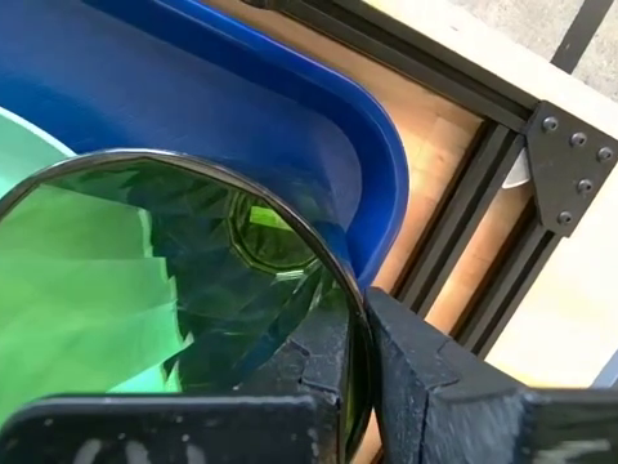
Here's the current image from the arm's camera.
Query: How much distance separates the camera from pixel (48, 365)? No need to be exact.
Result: It's 12cm away.
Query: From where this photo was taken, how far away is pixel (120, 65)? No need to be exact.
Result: About 21cm from the camera.
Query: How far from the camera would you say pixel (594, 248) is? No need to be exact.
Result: Looks like 27cm.
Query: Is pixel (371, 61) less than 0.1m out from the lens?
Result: nope
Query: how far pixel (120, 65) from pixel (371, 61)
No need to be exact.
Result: About 13cm apart.
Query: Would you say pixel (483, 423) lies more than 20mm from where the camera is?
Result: yep
